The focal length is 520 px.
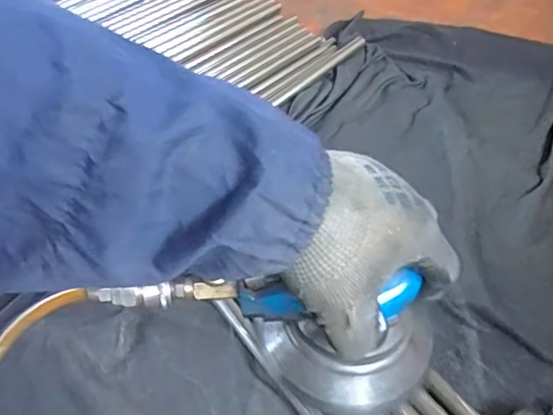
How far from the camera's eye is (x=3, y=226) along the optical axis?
0.24 meters

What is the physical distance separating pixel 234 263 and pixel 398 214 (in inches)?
3.32

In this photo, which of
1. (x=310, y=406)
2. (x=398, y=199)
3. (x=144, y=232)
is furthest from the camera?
(x=310, y=406)

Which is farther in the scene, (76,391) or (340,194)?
(76,391)

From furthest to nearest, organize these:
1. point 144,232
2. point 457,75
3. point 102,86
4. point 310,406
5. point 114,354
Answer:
point 457,75, point 114,354, point 310,406, point 144,232, point 102,86

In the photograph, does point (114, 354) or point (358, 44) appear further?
point (358, 44)

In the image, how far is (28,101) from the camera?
7.89 inches

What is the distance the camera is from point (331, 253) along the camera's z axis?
0.24 meters

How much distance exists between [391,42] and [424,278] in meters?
0.42

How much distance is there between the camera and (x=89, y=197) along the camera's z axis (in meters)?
0.22

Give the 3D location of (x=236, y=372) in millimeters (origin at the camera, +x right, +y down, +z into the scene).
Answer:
(-27, 112, 360)

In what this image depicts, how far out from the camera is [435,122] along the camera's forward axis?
530 millimetres

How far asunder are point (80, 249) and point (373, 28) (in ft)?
1.73

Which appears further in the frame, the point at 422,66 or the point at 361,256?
the point at 422,66

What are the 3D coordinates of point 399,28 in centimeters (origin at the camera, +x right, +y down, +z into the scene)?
(15.5, -22.6, 65.9)

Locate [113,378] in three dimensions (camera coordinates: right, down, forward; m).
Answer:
(-0.110, 0.115, 0.356)

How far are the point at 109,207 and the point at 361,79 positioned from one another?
425mm

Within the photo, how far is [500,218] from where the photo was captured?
447mm

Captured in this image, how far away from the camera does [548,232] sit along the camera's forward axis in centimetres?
43.7

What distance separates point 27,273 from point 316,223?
0.14m

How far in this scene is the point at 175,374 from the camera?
1.196 feet

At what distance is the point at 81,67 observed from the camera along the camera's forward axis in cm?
20.4
